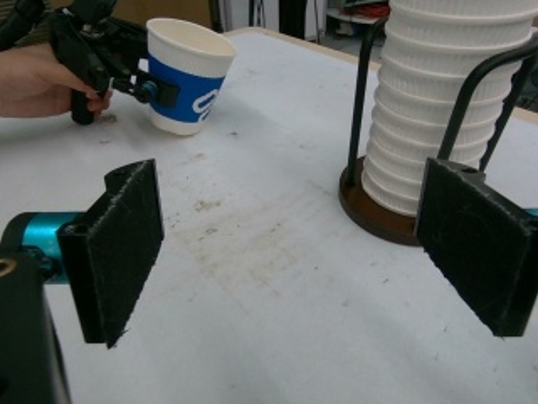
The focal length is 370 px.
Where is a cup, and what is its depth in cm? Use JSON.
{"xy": [192, 54], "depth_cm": 32.1}
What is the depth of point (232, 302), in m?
0.225
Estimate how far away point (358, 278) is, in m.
0.235
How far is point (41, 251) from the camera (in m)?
0.078
